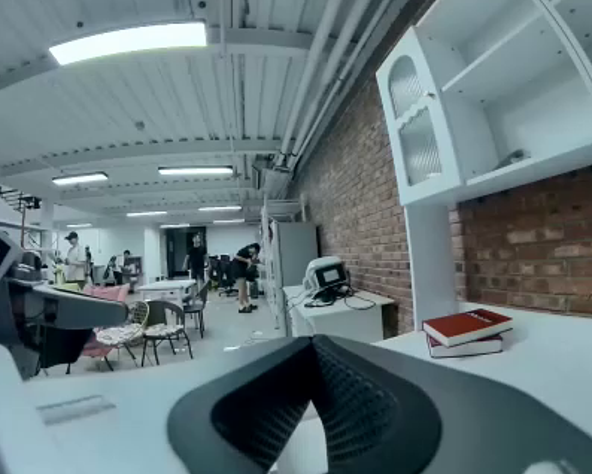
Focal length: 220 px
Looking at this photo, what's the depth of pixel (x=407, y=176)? The camera is 75.0 cm from pixel (x=407, y=176).
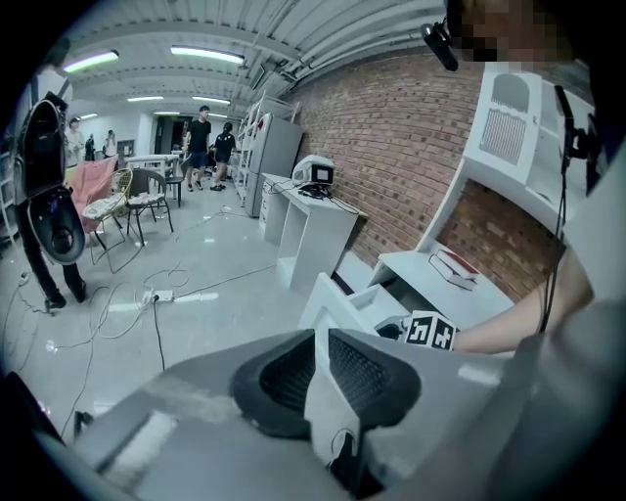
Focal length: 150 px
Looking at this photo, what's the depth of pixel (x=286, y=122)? The camera is 154.2 cm from pixel (x=286, y=122).
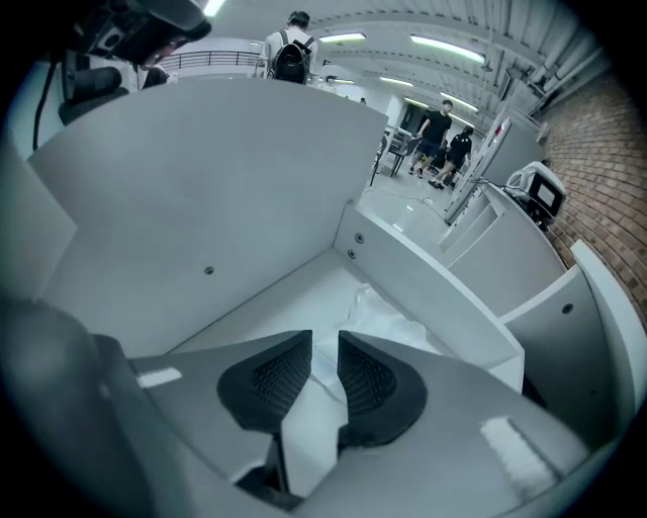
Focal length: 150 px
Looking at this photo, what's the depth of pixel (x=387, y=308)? The camera is 18.6 cm from pixel (x=387, y=308).
